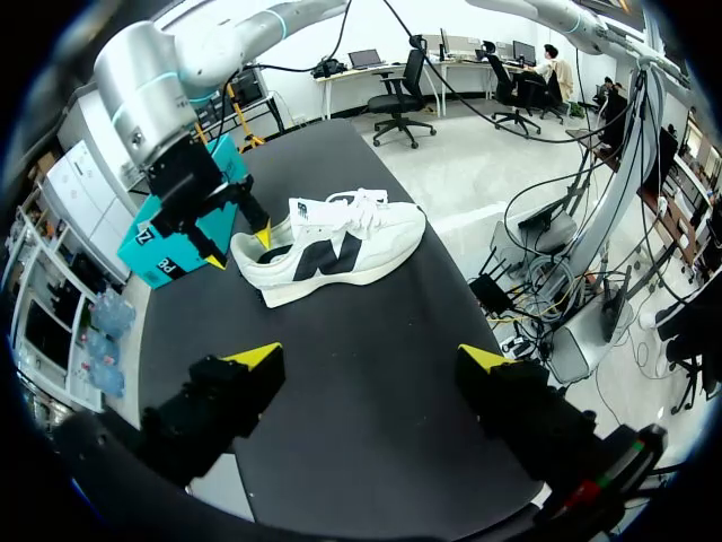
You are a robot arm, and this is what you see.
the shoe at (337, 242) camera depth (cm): 31
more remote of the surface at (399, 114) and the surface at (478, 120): surface at (478, 120)
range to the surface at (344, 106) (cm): 280
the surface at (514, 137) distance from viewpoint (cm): 201
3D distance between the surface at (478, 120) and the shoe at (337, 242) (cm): 307
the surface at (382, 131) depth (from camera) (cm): 212
